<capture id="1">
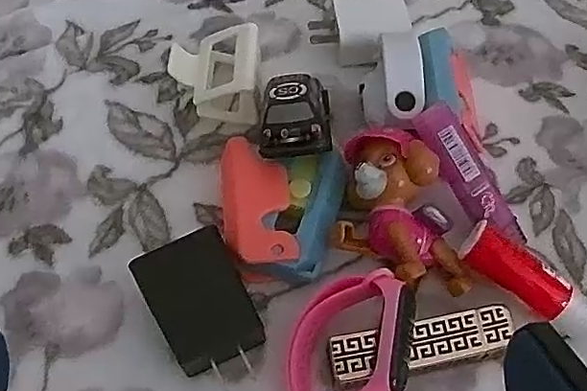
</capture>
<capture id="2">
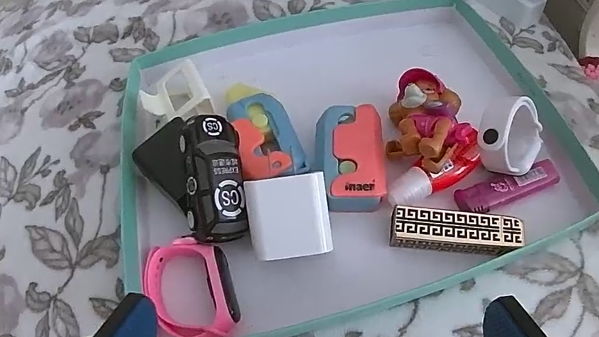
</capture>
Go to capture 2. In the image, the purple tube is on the right.
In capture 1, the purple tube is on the right.
